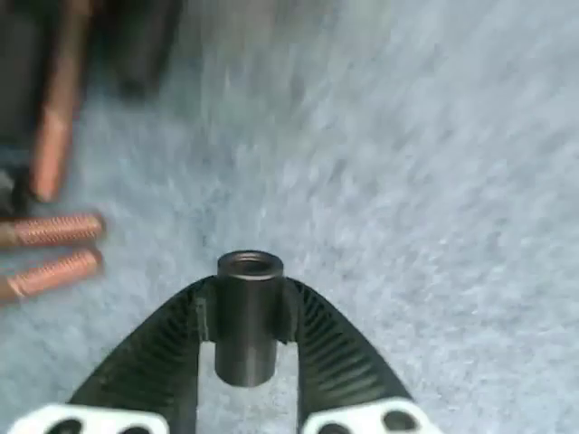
Work out how far the black sleeve at 246,326 is from the camera's viewpoint. Spell it out. One hundred fourteen millimetres
Please compute the straight-line distance between the black sleeve at 246,326 and the spot at pixel 99,196. Spell it out. Seventy-six millimetres
Which one is closer to the lens, the spot at pixel 440,421 or the spot at pixel 99,196, in this image? The spot at pixel 99,196
